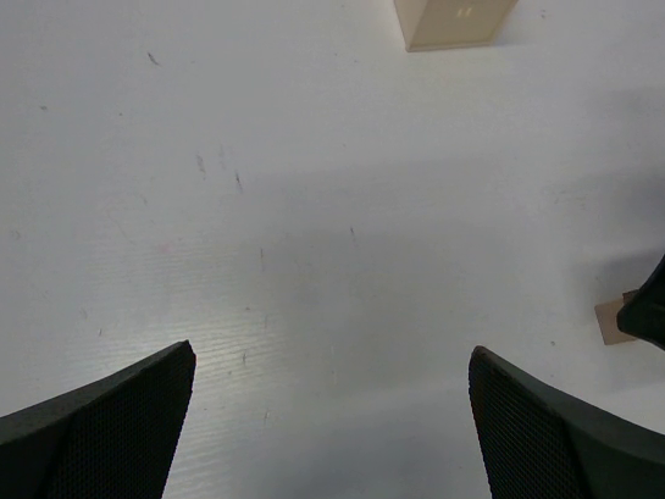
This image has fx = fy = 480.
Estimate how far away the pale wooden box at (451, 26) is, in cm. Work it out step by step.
Actual span ≈ 7.8 cm
Edge pixels: (399, 26), (500, 26)
Apparent span = 500 - 399 = 101 px
Depth = focal length * actual span / apparent span = 480 * 7.8 / 101 = 37.1 cm
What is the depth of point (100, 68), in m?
0.331
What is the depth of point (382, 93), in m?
0.362
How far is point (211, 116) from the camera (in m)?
0.336
